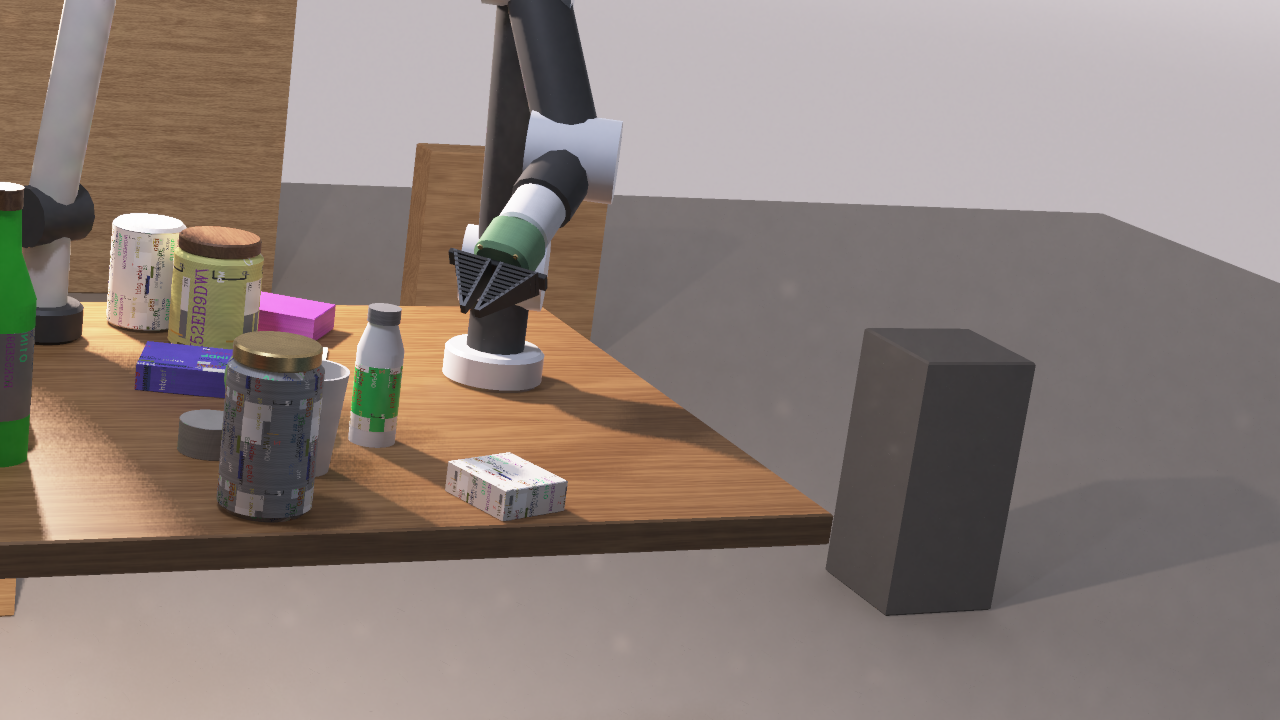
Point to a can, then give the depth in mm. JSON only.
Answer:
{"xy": [142, 271], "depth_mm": 2222}

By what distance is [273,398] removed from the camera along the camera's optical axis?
173.6cm

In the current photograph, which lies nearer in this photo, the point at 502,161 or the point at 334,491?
the point at 334,491

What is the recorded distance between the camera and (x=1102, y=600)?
4.08m

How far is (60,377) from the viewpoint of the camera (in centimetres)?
206.6

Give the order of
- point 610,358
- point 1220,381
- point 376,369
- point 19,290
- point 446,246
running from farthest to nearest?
point 1220,381, point 446,246, point 610,358, point 376,369, point 19,290

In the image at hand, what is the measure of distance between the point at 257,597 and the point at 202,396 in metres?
1.56

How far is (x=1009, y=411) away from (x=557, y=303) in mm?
1528

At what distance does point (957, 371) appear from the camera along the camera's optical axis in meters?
3.76

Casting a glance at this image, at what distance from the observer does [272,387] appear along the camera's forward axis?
5.687ft

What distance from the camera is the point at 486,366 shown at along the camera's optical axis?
219.2 centimetres

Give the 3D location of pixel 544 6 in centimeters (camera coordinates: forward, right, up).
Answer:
(201.0, -8.8, 32.4)

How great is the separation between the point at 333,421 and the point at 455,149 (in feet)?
10.10

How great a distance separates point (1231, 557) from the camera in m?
4.42

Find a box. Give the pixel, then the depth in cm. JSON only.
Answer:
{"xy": [506, 486], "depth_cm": 184.6}

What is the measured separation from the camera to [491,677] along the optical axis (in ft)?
11.11

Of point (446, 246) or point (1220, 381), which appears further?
point (1220, 381)

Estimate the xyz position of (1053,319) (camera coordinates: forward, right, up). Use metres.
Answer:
(6.284, 1.185, 0.116)

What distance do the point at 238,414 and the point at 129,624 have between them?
5.767 ft
